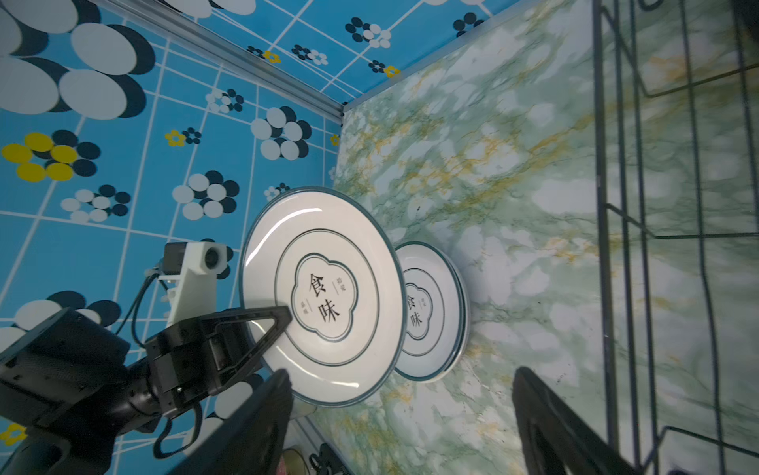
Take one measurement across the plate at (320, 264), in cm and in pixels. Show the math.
Real span ~ 17.6 cm
Edge pixels: (283, 194), (366, 396)
Span in pixels = sqrt((366 - 283)**2 + (396 - 194)**2) = 218 px
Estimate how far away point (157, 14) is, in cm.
48.5
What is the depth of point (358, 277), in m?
0.219
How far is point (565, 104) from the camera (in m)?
0.302
